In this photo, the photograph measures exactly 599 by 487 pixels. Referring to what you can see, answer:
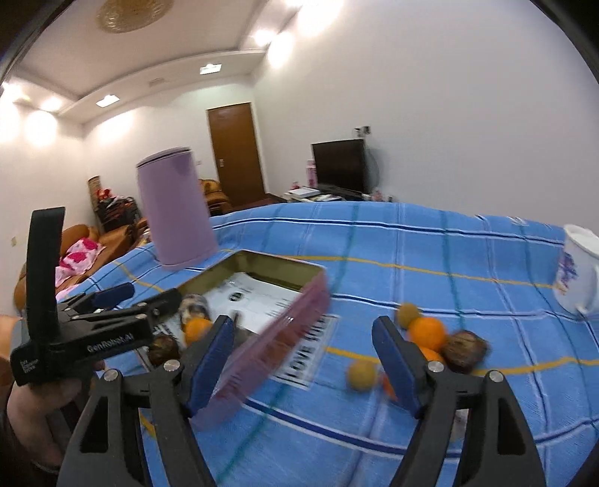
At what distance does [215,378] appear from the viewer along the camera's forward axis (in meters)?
0.082

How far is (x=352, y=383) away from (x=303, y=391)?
0.135ft

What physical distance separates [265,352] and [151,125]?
463.1 centimetres

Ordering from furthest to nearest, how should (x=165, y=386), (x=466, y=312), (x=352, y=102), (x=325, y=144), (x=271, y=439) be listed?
(x=325, y=144) → (x=352, y=102) → (x=466, y=312) → (x=271, y=439) → (x=165, y=386)

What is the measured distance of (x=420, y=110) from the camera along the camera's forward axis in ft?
3.555

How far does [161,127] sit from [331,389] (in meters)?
4.623

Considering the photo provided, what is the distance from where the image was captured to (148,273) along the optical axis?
0.401m

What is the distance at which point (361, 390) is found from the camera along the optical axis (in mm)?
155

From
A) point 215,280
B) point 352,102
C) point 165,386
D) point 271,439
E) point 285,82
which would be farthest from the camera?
point 285,82

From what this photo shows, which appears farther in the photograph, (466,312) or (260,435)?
(466,312)

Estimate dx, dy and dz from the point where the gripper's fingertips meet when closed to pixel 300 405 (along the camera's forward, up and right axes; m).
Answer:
(0.024, -0.078, -0.003)

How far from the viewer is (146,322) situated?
11.4 centimetres

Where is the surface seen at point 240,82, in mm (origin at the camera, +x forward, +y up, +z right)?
(3365, 3396, -1202)

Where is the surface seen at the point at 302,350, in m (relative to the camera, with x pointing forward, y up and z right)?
(0.207, -0.087, 0.000)

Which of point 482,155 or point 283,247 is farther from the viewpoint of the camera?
point 482,155

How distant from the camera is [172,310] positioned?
0.162 metres

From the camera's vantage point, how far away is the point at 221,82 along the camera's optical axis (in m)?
3.222

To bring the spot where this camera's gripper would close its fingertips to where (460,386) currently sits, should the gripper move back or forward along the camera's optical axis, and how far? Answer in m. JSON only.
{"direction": "back", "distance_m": 0.071}

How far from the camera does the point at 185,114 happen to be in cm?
320.6

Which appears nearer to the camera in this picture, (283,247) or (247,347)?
(247,347)

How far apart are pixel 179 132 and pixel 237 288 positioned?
14.255 feet

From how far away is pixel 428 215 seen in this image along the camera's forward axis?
0.332m

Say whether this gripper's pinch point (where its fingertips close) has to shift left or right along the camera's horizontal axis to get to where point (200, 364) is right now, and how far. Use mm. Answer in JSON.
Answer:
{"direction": "left", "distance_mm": 39}

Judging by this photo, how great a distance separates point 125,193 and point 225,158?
2.052 meters

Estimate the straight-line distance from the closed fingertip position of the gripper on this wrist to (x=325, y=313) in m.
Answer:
0.126

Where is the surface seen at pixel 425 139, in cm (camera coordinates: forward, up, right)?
(115.8, 74.6, 77.2)

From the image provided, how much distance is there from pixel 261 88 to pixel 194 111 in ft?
4.286
